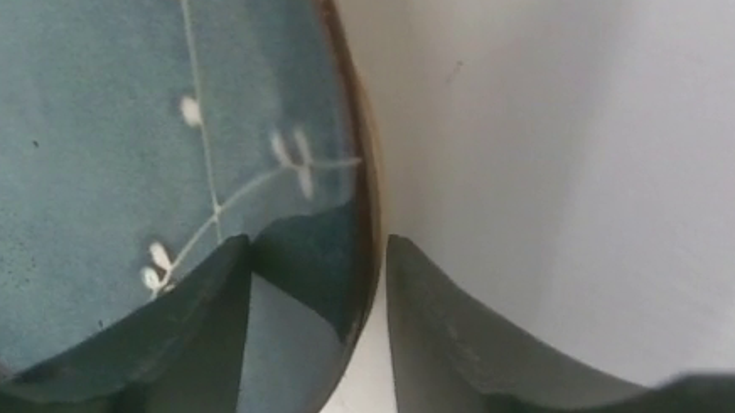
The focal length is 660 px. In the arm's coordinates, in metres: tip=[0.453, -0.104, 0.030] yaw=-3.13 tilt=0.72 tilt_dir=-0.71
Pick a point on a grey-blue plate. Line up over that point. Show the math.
Grey-blue plate: at (66, 56)
Spot straight below the gripper: (314, 259)
Error right in the image ≈ -0.070 m
Error up in the image ≈ 0.039 m
Image right, in the arm's axes = (cos(yaw), sin(yaw)) = (cos(-3.13), sin(-3.13)) = (-1.000, -0.012)
Image up, in the arm's axes = (-sin(yaw), cos(yaw)) = (0.012, -1.000)
Move = error right × image right + error up × image up = -0.070 × (-1.000, -0.012) + 0.039 × (0.012, -1.000) = (0.070, -0.038) m
New position = tip + move = (0.453, -0.104) + (0.070, -0.038) = (0.523, -0.142) m
Distance to move = √(0.070² + (-0.038)²) = 0.080 m
Lined up to begin with (within 0.02 m)? 0.080 ≥ 0.02, so no
